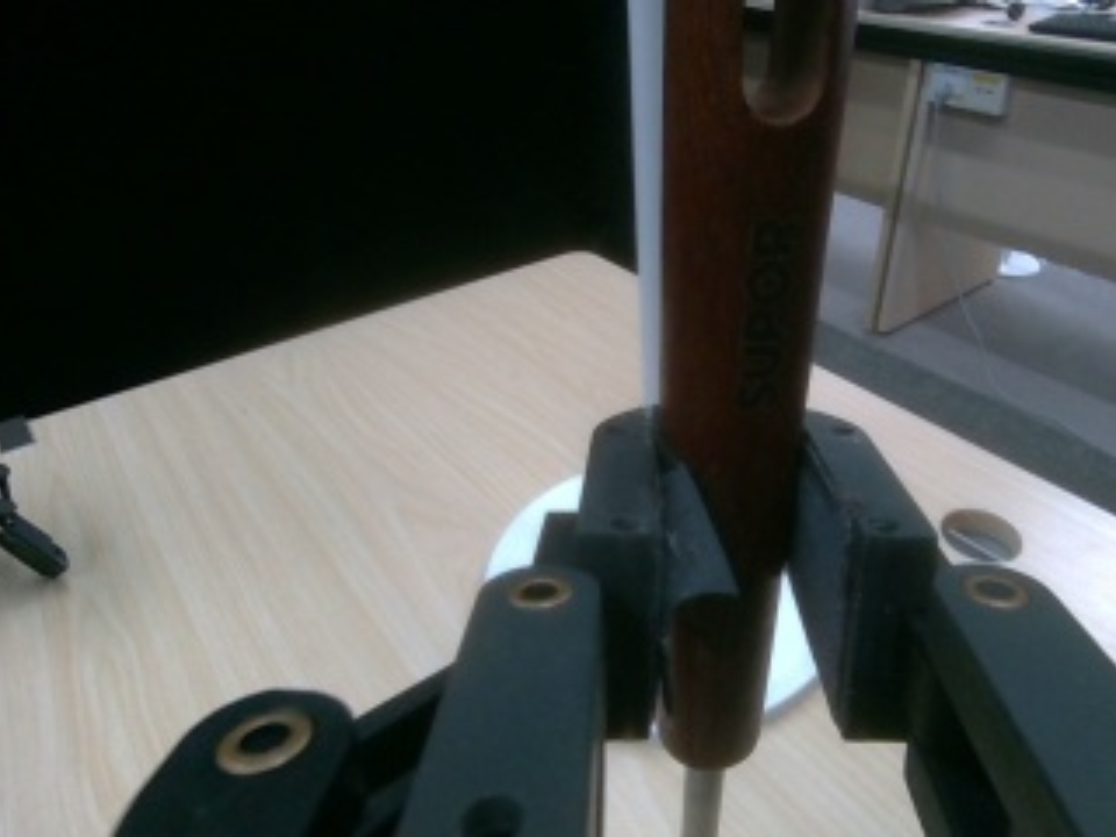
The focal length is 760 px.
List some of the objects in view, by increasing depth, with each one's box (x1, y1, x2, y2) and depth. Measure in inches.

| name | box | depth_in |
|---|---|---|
| white plate | [485, 478, 816, 718] | 15.2 |
| white power outlet | [924, 63, 1008, 119] | 64.0 |

